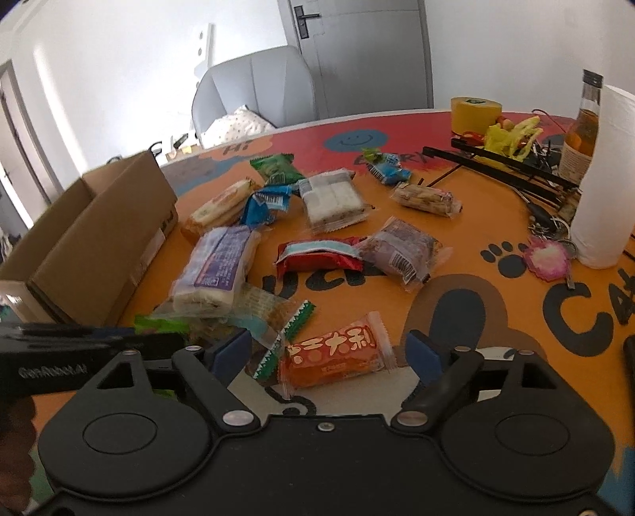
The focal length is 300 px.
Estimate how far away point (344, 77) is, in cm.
162.9
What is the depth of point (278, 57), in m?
0.871
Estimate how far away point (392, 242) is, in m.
0.202
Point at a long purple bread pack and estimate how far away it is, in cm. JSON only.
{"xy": [216, 270], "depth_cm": 17.9}
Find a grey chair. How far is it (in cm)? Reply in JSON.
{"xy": [254, 91], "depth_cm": 95.0}
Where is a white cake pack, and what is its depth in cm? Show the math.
Position in the image: (331, 198)
Edge pixels: (305, 208), (357, 192)
Size in the image = √((357 - 305)² + (208 - 192)²) = 54 px
Actual size ≈ 4.9 cm
Depth = focal length × actual size / size in the image = 300 × 4.9 / 54 = 27.2 cm
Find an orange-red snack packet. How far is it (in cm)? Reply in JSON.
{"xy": [333, 353], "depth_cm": 15.5}
